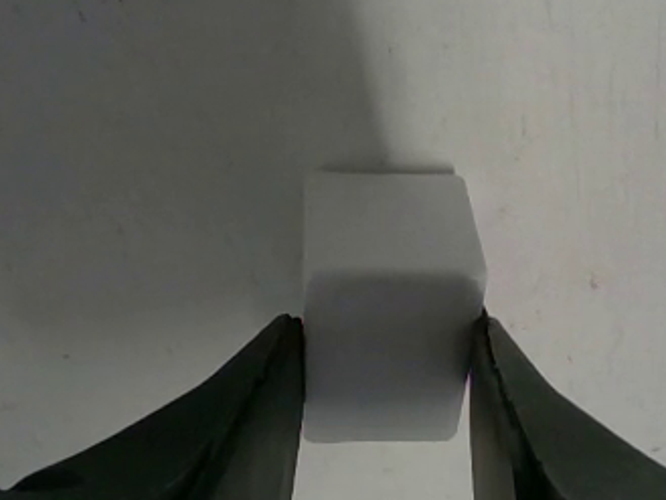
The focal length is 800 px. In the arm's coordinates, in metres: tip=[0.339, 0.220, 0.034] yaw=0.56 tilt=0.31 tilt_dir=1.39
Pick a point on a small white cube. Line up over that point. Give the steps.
Small white cube: at (389, 296)
Spot straight below the gripper: (388, 331)
Gap right in the image ≈ -0.001 m
Gap up in the image ≈ 0.019 m
Image right, in the arm's axes = (cos(yaw), sin(yaw)) = (cos(0.56), sin(0.56)) = (0.847, 0.531)
Image up, in the arm's axes = (-sin(yaw), cos(yaw)) = (-0.531, 0.847)
Move = gap right × image right + gap up × image up = -0.001 × (0.847, 0.531) + 0.019 × (-0.531, 0.847) = (-0.011, 0.016) m
Goal = tip + move = (0.339, 0.220) + (-0.011, 0.016) = (0.328, 0.236) m
Length of the move = √((-0.011)² + 0.016²) = 0.019 m
Lined up before moving (within 0.02 m)? 0.019 < 0.02, so yes
